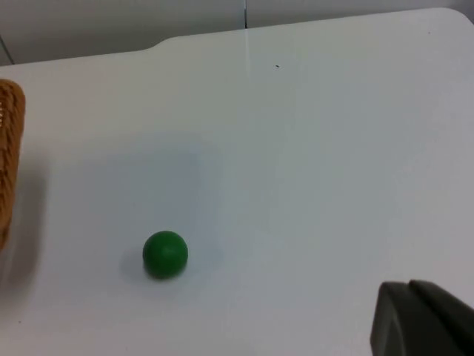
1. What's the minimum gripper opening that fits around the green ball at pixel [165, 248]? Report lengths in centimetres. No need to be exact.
4 cm
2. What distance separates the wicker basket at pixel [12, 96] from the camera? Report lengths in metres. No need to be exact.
0.44 m
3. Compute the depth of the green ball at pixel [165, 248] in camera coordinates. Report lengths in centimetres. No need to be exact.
43 cm
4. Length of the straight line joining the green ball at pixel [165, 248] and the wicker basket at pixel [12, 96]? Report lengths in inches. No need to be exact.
8 in
